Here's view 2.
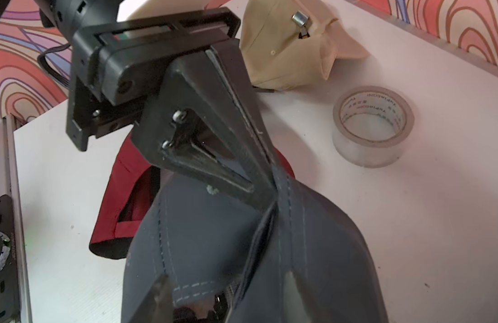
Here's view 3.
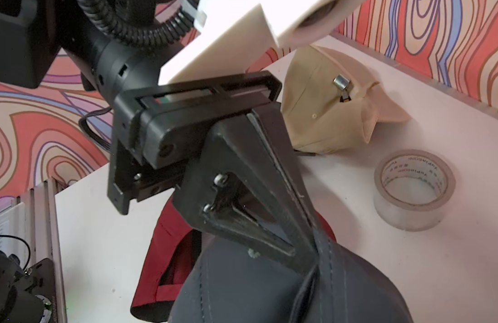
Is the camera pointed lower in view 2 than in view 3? Yes
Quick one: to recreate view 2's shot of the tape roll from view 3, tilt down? Yes
